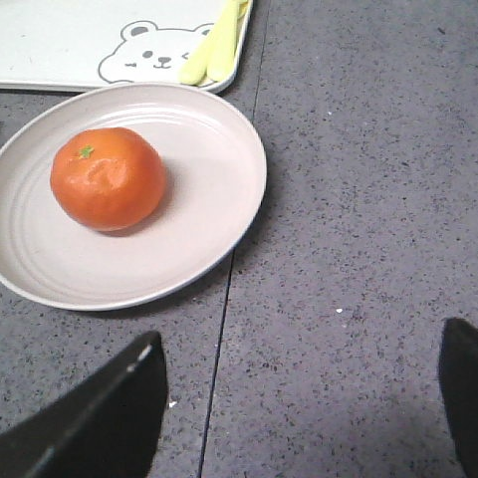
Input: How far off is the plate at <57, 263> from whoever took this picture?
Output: 32.6 cm
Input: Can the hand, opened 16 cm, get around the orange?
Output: Yes
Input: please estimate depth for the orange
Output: 30.2 cm
